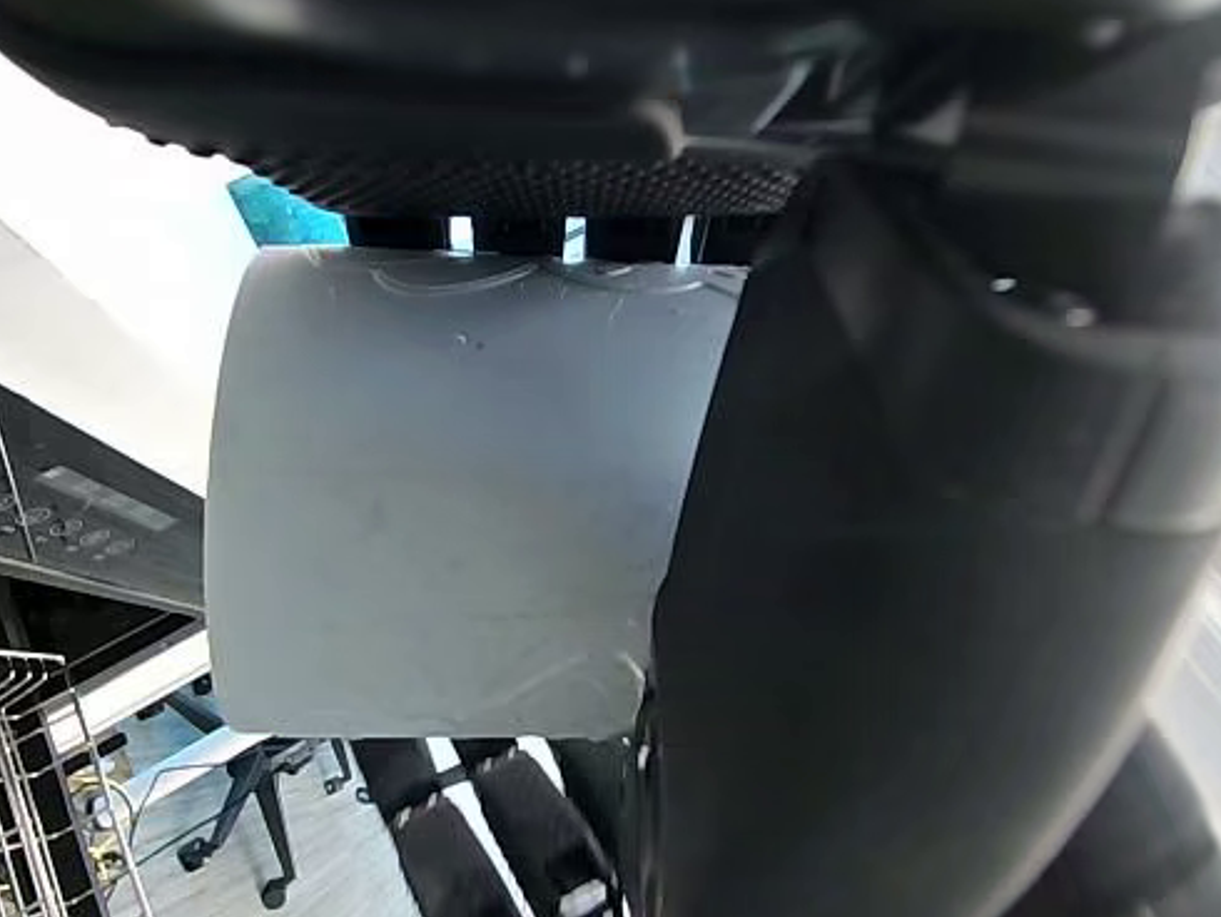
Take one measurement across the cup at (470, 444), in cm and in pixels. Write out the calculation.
True size ≈ 5.9 cm
Opposite edges: (454, 737), (482, 252)
Size in the image = √((482 - 454)² + (737 - 252)²) = 486 px
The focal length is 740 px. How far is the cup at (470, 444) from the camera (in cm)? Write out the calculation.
Distance = focal length · true size / size in the image = 740 · 5.9 / 486 = 9.0 cm
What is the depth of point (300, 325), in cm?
8.9
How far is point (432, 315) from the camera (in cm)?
8.9
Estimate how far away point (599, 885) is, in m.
0.155
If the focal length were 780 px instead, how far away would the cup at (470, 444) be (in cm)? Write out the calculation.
Distance = focal length · true size / size in the image = 780 · 5.9 / 486 = 9.5 cm
